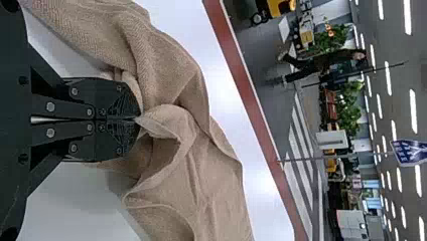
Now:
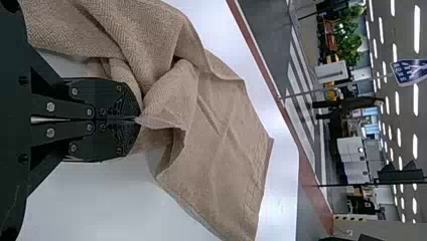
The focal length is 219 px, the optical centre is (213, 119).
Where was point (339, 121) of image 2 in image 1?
[339, 190]
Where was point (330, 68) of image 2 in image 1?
[331, 136]
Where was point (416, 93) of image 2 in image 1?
[418, 174]
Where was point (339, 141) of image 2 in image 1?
[339, 213]
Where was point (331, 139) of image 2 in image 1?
[331, 209]
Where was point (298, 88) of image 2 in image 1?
[298, 153]
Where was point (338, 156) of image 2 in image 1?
[338, 230]
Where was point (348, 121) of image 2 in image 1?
[349, 191]
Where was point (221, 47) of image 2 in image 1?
[222, 122]
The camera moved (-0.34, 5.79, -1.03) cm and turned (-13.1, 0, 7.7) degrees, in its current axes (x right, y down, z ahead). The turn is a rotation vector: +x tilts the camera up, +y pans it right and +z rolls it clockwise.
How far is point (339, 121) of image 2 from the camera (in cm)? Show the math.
Same point in image 1: (339, 190)
Lens distortion: small
Corrected for the turn = (339, 190) rotated by (13.1, 0, -7.7) degrees = (339, 121)
Disparity in x = 339 - 339 = 0 px, too small to triangulate
Depth ~ 838.6 cm
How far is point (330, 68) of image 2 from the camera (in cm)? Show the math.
Same point in image 1: (331, 136)
Lens distortion: small
Corrected for the turn = (331, 136) rotated by (13.1, 0, -7.7) degrees = (331, 69)
Disparity in x = 331 - 330 = 1 px, too small to triangulate
Depth ~ 688.6 cm
